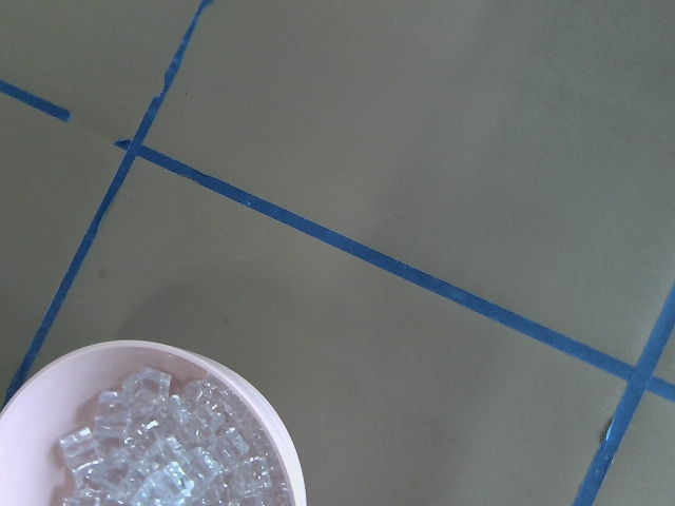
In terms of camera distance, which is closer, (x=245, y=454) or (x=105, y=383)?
(x=245, y=454)

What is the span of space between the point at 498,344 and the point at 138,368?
237 mm

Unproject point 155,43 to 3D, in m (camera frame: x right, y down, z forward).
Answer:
(-0.154, -0.174, 0.408)

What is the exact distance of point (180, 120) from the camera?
15.49 inches

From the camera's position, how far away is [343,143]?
36.3cm

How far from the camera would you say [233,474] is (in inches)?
11.87

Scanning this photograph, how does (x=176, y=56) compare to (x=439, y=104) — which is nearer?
(x=439, y=104)

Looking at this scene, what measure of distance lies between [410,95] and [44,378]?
0.994 feet

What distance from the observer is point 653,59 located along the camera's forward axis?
0.33 metres

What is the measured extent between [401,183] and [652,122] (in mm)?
169

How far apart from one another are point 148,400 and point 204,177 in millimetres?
169

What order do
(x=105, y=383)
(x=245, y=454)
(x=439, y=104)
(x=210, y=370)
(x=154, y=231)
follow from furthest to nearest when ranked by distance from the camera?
1. (x=154, y=231)
2. (x=439, y=104)
3. (x=105, y=383)
4. (x=245, y=454)
5. (x=210, y=370)

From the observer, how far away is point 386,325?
34.0 centimetres

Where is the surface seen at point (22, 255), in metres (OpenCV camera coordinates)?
(-0.265, 0.004, 0.408)

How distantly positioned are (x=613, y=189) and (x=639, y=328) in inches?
3.59

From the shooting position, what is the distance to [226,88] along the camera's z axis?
389 millimetres

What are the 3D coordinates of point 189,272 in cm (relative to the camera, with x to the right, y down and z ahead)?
(-11.5, 1.6, 37.5)

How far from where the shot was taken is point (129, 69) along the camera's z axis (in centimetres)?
41.0

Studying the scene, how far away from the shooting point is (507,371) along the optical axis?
0.32 metres

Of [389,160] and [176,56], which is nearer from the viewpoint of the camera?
[389,160]

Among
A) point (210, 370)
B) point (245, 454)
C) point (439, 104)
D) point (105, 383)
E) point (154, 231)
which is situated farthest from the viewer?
point (154, 231)

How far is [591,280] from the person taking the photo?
317mm

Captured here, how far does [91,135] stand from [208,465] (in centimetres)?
28.4
